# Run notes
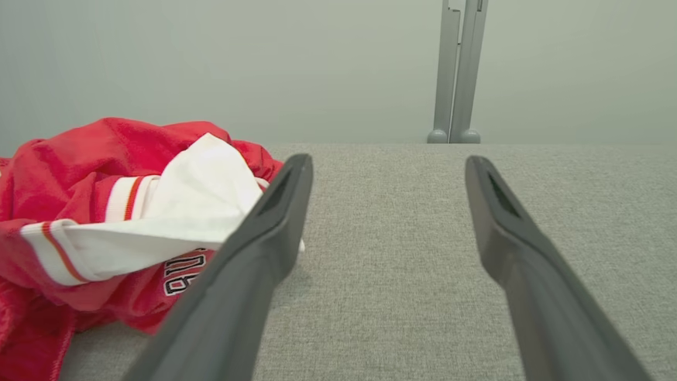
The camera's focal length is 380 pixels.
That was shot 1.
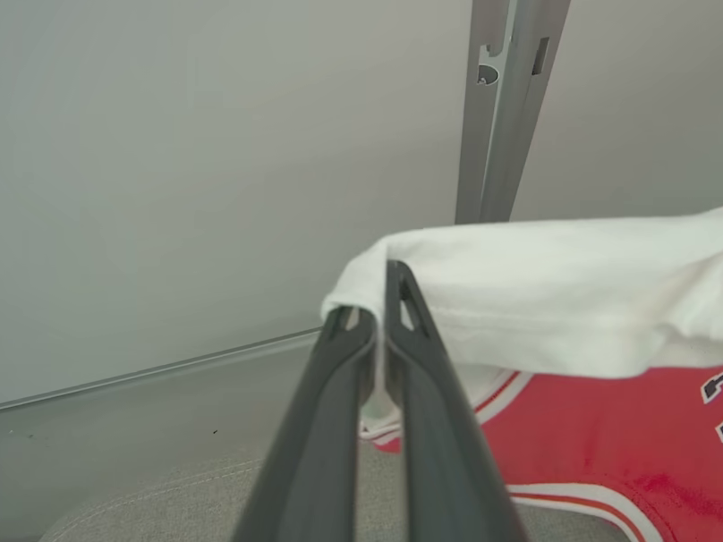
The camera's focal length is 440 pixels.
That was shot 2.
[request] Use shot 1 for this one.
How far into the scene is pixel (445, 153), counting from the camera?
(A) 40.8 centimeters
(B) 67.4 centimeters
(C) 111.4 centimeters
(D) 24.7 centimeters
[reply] (A)
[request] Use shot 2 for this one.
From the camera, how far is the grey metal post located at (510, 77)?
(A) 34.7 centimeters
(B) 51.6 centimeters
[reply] (A)
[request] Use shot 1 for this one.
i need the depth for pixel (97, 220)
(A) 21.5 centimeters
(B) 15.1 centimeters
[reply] (A)
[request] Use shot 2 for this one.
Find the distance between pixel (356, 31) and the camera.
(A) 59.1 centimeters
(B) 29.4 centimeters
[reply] (B)
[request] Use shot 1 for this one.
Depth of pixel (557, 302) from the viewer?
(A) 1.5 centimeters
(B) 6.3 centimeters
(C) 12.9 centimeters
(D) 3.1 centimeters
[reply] (B)
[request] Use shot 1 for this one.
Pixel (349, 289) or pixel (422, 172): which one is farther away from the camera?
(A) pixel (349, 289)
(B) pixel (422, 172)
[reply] (B)
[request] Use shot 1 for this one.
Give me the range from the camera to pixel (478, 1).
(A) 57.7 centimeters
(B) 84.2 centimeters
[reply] (A)
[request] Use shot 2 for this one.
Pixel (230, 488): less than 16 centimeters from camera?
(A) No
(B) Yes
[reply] (A)
